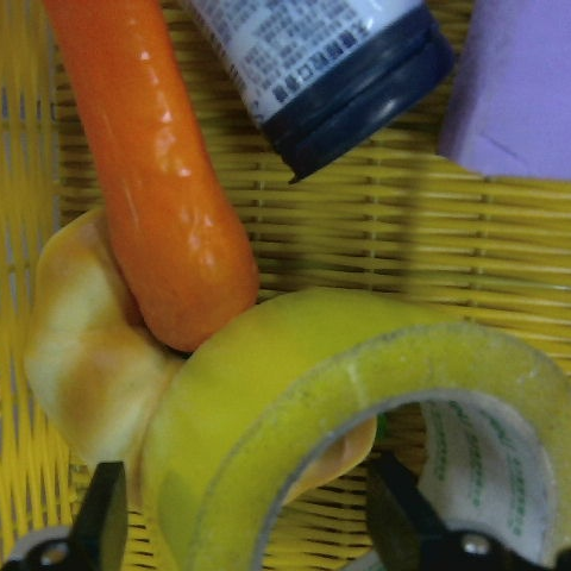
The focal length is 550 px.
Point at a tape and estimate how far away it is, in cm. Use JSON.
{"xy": [296, 393], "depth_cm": 11.0}
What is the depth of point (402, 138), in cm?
16.3
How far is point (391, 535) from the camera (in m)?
0.110
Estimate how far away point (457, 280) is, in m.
0.170
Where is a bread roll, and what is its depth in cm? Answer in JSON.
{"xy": [88, 370], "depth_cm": 16.1}
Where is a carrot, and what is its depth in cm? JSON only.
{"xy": [158, 180], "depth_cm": 14.0}
